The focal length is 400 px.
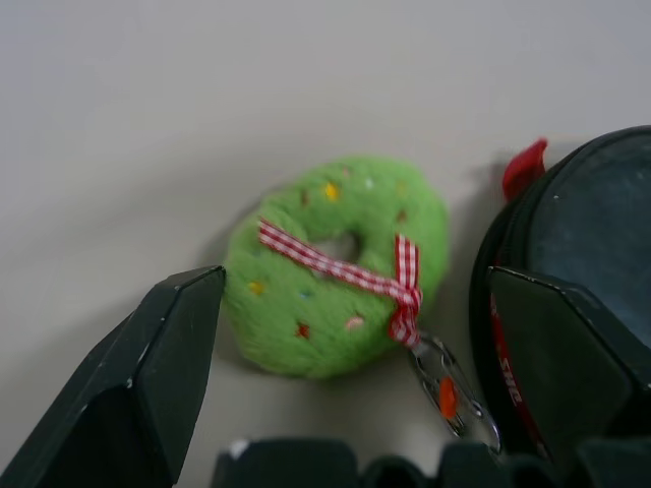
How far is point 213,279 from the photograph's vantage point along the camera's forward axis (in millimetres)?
94

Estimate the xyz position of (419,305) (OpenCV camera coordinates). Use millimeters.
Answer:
(27, 15, 113)

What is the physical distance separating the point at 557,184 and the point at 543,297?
58 millimetres

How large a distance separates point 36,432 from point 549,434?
0.086 metres

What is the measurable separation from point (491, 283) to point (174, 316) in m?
0.076

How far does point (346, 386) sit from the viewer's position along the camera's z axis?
4.64 inches

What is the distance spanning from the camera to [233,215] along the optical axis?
0.438 feet

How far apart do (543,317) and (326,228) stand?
64mm

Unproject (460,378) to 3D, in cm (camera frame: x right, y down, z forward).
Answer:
(3.8, 3.6, 11.3)

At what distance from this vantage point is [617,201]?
126mm

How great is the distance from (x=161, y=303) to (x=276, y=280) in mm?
42

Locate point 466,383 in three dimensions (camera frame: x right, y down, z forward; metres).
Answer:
(0.040, 0.038, 0.114)

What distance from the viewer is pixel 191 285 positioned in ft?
0.267

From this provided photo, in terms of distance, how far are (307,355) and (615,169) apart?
11.5 cm

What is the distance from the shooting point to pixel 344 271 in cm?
11.2

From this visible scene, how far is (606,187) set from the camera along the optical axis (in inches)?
4.97

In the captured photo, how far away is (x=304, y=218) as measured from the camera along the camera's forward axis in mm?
120

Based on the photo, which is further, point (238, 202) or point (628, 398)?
point (238, 202)

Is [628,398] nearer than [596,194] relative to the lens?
Yes

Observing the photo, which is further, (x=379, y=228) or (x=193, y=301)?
(x=379, y=228)

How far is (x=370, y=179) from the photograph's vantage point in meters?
0.122
